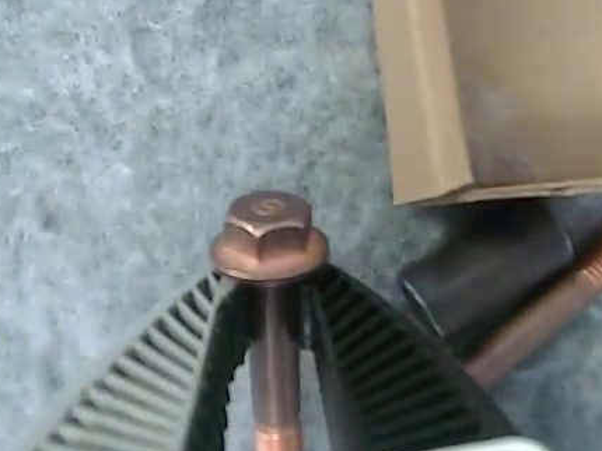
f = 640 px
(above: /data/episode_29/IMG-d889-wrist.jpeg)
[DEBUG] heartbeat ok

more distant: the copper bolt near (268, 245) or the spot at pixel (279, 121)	the spot at pixel (279, 121)
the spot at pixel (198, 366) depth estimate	98 mm
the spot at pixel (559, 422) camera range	162 mm
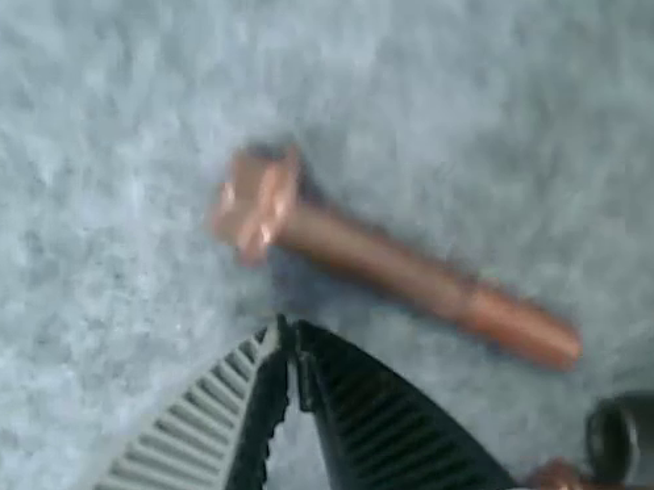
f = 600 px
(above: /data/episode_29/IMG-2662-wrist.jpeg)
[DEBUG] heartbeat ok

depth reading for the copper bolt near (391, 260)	118 mm
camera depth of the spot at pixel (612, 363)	137 mm
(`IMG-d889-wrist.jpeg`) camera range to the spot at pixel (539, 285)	155 mm
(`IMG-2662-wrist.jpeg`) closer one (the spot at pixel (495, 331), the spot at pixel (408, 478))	the spot at pixel (408, 478)
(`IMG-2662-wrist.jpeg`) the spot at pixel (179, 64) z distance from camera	109 mm
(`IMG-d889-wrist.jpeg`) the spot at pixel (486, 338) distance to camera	153 mm
